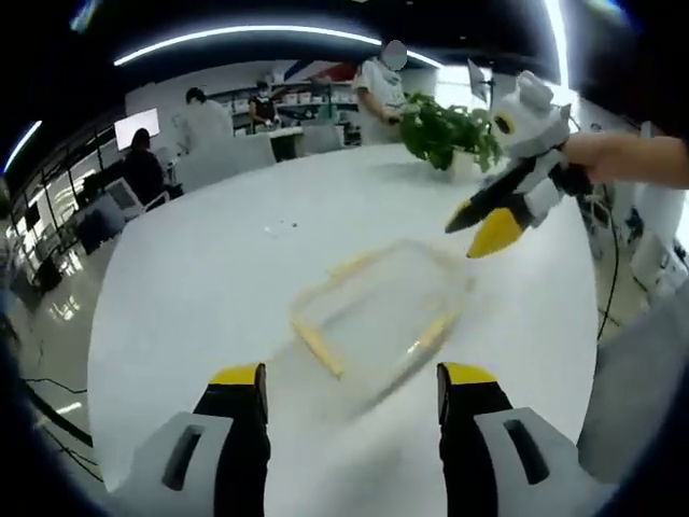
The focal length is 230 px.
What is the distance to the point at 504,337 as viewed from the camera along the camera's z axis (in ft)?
0.741

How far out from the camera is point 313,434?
157 millimetres

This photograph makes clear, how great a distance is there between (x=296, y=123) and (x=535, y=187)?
4.998 metres

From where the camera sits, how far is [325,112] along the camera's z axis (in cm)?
364.4

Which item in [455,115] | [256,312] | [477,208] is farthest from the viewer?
[455,115]

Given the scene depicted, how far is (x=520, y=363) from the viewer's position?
0.193 meters

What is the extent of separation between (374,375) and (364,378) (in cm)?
1.0

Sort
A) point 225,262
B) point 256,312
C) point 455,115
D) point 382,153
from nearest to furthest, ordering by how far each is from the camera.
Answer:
point 256,312 < point 225,262 < point 455,115 < point 382,153

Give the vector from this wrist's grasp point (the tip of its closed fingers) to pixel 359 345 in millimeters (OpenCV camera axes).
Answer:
(11, 44, 112)

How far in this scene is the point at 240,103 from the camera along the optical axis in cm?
337.9

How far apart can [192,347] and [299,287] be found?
0.568ft

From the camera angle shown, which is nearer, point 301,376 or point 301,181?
point 301,376

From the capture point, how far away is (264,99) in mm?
2959

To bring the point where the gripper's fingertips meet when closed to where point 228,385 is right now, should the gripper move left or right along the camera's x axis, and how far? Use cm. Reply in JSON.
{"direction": "left", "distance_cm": 5.1}

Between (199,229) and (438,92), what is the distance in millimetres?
5544

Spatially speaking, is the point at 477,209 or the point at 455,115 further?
the point at 455,115

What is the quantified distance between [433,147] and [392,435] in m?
0.742

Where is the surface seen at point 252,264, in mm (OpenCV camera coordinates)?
(-163, 10, 352)

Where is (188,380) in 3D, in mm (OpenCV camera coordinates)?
(-186, 140, 184)

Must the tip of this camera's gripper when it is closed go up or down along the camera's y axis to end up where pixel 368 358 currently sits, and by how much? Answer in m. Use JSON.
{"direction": "down", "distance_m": 0.054}

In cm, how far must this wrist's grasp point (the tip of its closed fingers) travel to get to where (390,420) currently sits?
11.2

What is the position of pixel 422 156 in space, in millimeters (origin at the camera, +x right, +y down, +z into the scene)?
(250, -357, 717)

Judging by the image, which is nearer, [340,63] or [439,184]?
[439,184]

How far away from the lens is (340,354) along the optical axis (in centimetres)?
22.7

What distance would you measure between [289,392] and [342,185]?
1.842 ft

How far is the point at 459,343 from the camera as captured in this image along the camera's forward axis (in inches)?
9.04

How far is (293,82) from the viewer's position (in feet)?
12.638
